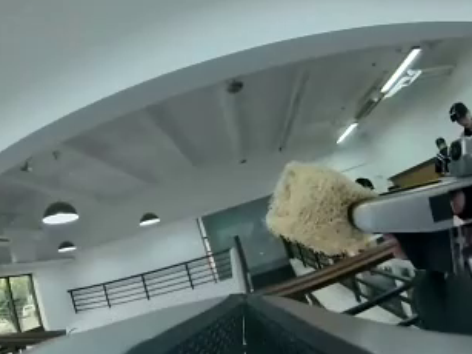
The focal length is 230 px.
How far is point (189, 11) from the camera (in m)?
1.21
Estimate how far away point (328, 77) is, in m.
3.98
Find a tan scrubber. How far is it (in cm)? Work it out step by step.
Pixel: (314, 197)
Edges: (310, 246), (338, 173)
Apparent size = √((338 - 310)² + (246 - 173)²) = 78 px
Real size ≈ 6.7 cm
Distance = focal length × real size / apparent size = 230 × 6.7 / 78 = 19.8 cm
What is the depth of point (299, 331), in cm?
7.1
